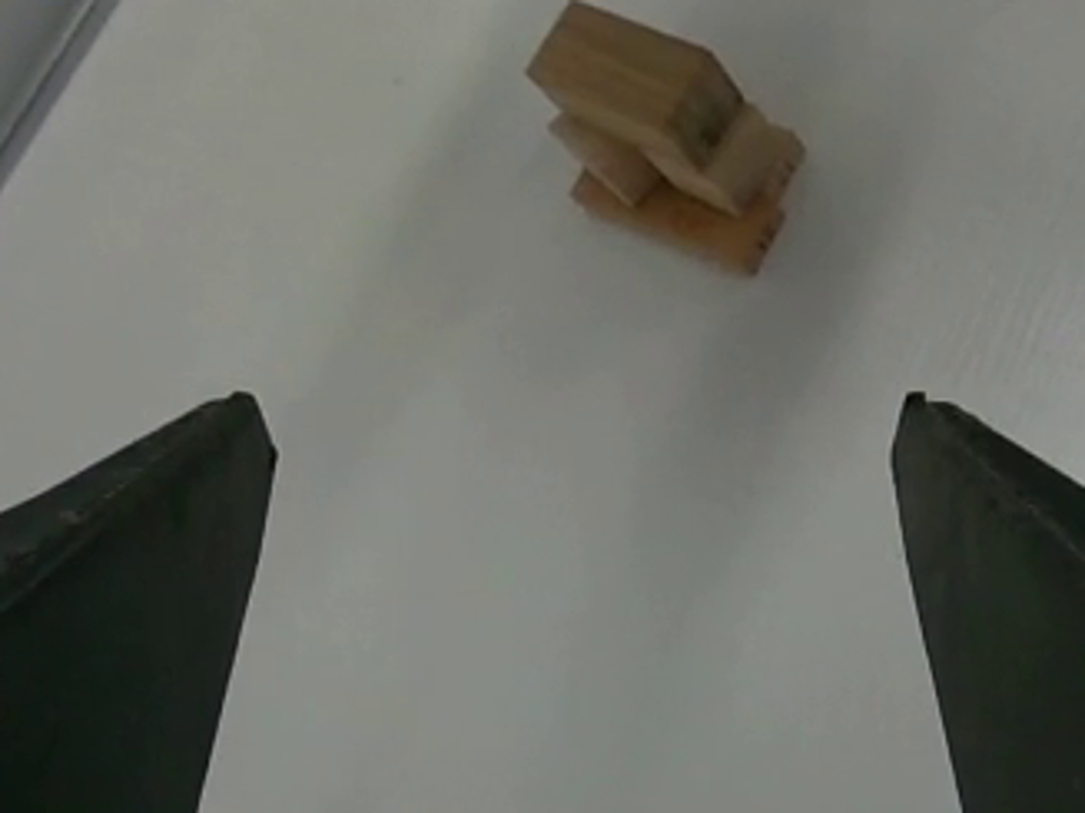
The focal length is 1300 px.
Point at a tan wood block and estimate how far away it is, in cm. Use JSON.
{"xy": [615, 164], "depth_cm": 43.6}
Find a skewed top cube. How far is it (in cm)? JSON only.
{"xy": [645, 87], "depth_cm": 39.4}
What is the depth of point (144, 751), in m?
0.113
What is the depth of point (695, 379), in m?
0.433
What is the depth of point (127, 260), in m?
0.574
